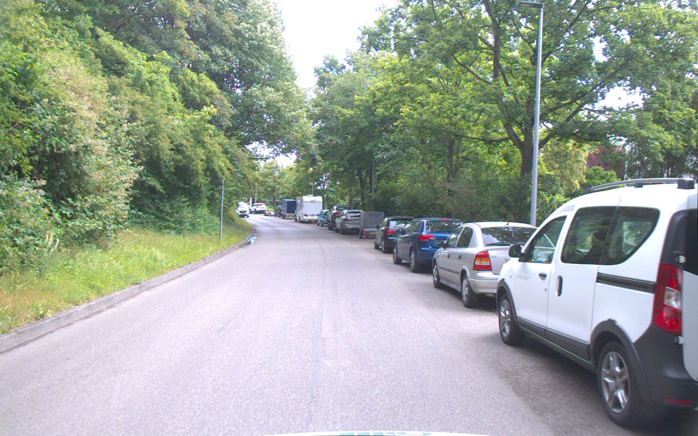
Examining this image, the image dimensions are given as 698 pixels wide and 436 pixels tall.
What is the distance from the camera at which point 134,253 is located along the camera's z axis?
13.6m

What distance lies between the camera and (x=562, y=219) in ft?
20.4

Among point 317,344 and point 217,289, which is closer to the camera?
point 317,344

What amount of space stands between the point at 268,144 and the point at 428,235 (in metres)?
27.4

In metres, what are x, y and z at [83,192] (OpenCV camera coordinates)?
(-5.87, -0.45, 12.70)

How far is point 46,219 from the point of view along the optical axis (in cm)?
1047

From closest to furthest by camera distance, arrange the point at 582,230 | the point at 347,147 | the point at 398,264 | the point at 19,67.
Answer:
the point at 582,230
the point at 19,67
the point at 398,264
the point at 347,147

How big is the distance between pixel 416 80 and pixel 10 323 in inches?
562

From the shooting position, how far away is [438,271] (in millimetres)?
12659

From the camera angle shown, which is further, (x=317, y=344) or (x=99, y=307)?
(x=99, y=307)

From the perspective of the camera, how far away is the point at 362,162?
149ft

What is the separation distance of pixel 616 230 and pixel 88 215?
11.6 m

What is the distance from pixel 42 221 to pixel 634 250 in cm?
922

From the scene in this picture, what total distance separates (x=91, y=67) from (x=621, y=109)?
601 inches

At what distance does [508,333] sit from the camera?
7373 millimetres

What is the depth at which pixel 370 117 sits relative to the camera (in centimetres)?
3584

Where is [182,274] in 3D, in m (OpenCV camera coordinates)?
(-4.30, 1.43, 14.64)

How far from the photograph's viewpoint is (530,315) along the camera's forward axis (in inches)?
257

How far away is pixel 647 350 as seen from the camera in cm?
414

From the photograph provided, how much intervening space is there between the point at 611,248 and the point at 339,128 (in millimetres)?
39623

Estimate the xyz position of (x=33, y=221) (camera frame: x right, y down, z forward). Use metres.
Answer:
(-5.49, 0.11, 10.04)

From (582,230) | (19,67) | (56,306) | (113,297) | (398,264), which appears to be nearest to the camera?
(582,230)

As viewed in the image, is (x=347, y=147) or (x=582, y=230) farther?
(x=347, y=147)
